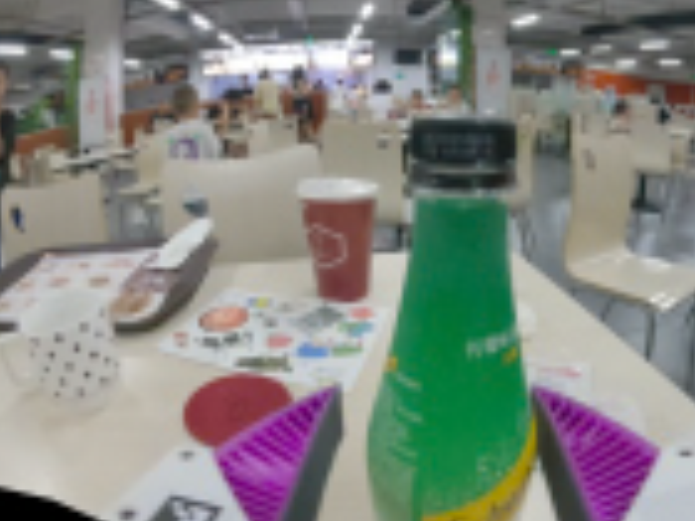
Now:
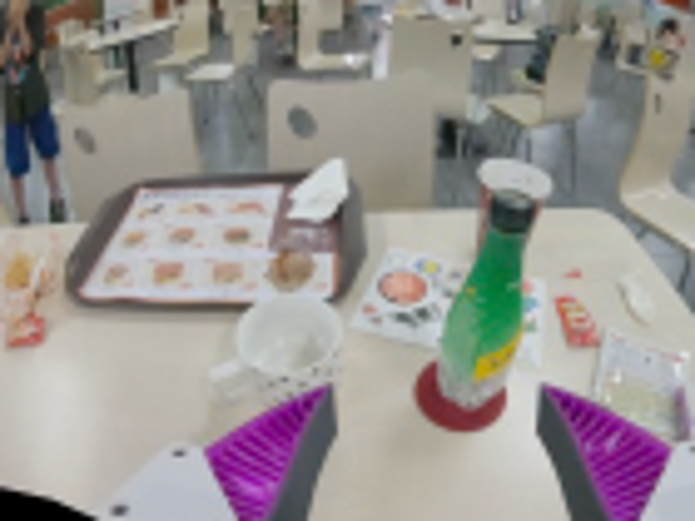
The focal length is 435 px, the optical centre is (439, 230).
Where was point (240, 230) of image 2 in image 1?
[103, 277]
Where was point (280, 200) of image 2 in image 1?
[148, 257]
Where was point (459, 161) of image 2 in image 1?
hidden
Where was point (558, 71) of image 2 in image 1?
hidden
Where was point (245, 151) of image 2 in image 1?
hidden
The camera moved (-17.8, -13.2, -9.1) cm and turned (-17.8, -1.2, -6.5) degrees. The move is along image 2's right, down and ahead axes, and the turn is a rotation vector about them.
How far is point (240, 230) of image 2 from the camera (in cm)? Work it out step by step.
In image 1: (103, 277)
Lens distortion: too large to triangulate
Estimated depth ≈ 55.6 cm
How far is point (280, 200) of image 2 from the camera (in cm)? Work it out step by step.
In image 1: (148, 257)
Lens distortion: too large to triangulate
Estimated depth ≈ 62.5 cm
